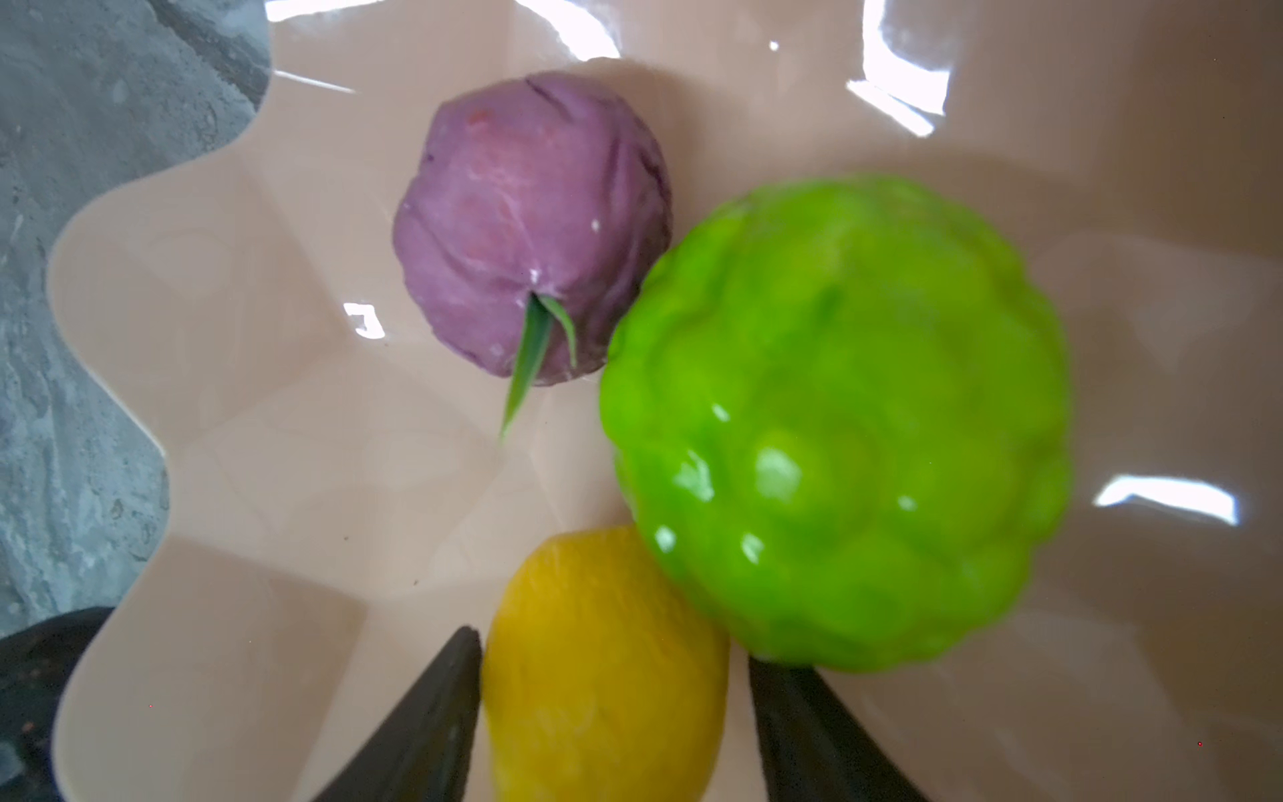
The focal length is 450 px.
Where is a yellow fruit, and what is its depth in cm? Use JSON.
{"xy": [603, 666], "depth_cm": 7.3}
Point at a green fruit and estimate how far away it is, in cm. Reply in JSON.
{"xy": [835, 382], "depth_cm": 4.9}
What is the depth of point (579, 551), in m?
0.088
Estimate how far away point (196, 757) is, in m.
0.096
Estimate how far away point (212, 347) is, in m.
0.109
